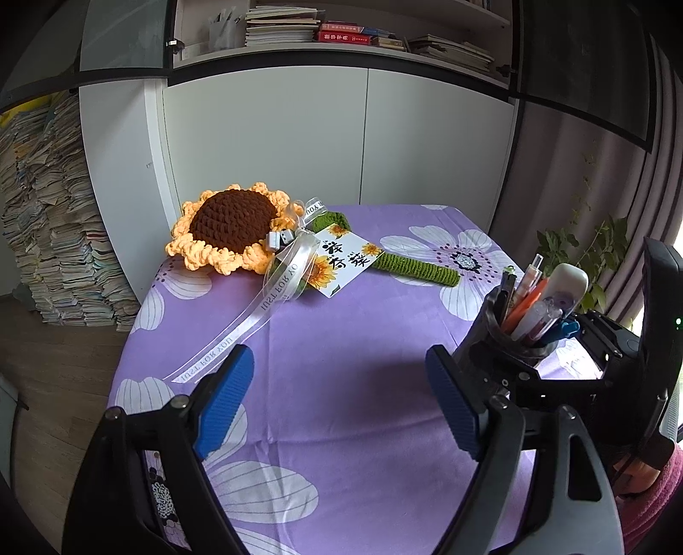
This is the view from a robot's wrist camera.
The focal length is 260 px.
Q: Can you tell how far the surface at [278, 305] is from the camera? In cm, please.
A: 29.0 centimeters
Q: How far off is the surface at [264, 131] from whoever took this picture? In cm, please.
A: 55.1 centimeters
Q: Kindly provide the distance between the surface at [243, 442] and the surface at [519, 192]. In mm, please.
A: 1032 millimeters
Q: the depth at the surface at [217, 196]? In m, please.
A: 0.329 meters
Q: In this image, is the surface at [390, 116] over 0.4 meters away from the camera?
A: Yes
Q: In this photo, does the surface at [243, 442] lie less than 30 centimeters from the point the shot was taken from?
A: Yes
